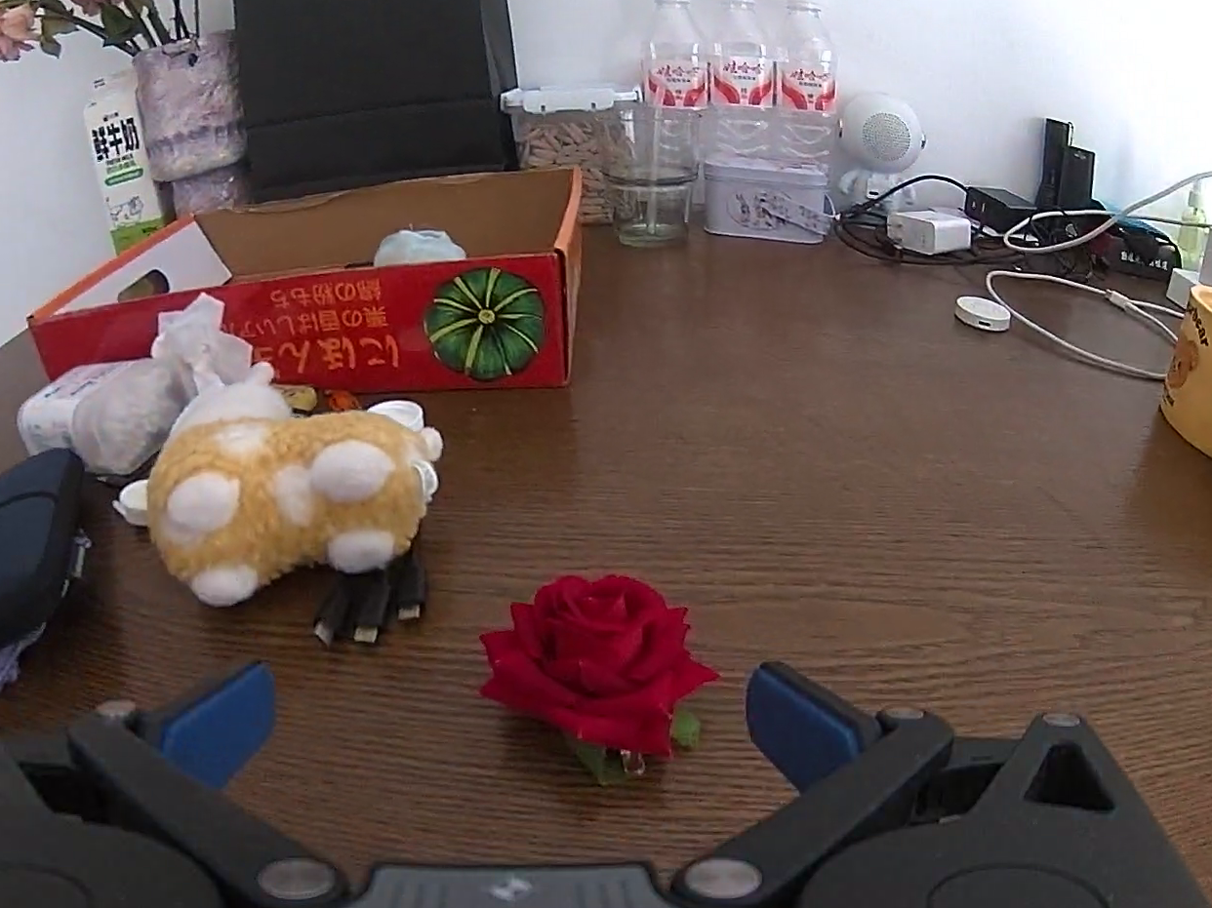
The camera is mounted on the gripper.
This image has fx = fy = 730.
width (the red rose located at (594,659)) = 5.2 cm
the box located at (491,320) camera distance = 34.5 cm
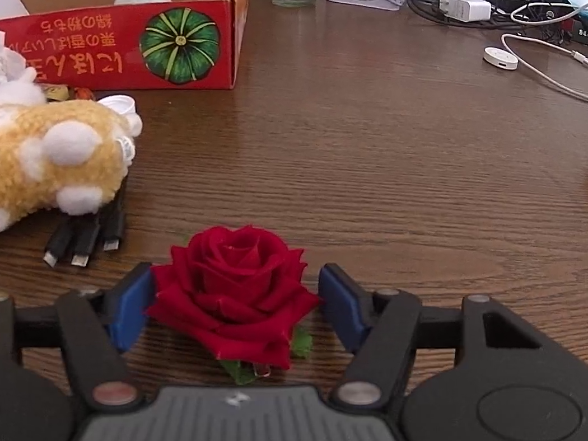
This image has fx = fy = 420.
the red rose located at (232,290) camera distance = 12.0 cm
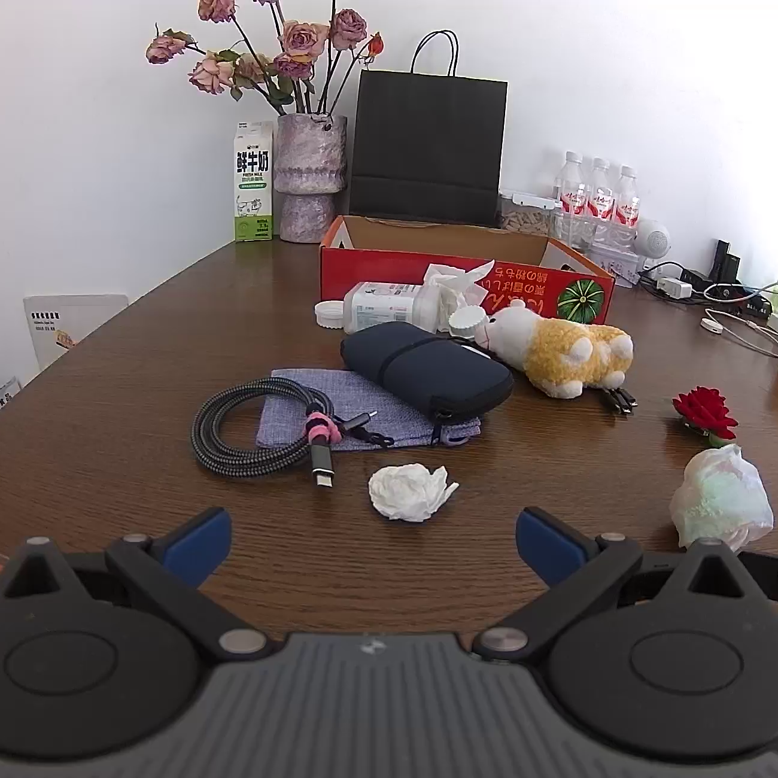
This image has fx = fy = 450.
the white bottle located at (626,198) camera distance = 71.5 cm
